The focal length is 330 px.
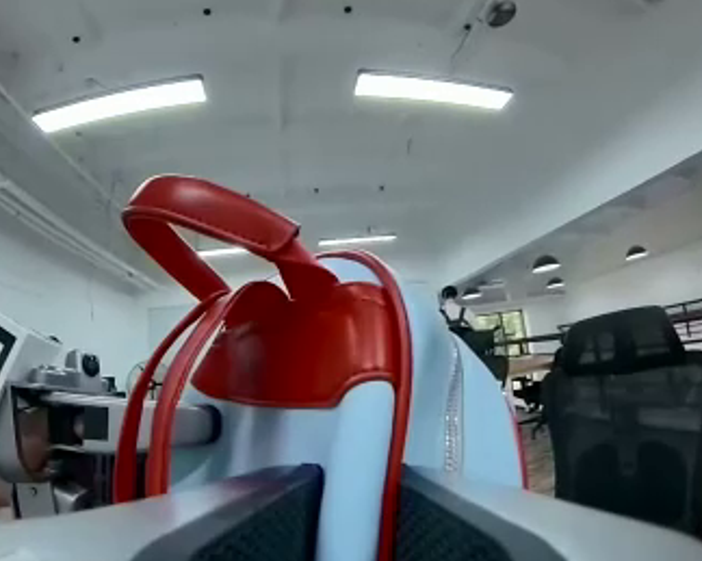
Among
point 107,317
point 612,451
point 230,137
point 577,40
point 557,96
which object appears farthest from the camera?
point 107,317

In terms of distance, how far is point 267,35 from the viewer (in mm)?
2295

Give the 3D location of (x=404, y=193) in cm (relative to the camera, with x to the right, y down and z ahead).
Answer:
(85.8, -141.6, 521.8)

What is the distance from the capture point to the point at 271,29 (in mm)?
2239

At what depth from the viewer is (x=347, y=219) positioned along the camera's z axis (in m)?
5.829

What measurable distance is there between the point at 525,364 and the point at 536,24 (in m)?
3.111

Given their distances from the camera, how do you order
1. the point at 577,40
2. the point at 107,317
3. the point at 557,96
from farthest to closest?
the point at 107,317 → the point at 557,96 → the point at 577,40

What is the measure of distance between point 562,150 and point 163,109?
13.363 feet

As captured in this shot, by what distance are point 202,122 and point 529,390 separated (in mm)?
4453

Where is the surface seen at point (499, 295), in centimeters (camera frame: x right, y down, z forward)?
(300.2, 28.3, 626.7)

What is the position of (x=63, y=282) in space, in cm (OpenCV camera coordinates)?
(-366.6, -2.9, 340.8)

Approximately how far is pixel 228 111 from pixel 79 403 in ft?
11.856

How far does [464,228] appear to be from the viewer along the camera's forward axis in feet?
16.681

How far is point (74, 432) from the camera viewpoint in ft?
0.458

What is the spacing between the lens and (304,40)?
2.392 metres

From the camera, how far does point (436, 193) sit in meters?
5.314

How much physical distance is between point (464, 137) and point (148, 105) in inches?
138.48

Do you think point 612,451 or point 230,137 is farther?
point 230,137

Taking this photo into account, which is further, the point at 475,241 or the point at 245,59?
the point at 475,241

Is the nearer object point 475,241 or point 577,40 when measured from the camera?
point 577,40

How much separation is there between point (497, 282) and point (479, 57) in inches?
173.17

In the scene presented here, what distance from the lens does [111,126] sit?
2.845 m

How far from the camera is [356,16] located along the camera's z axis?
221.8 centimetres
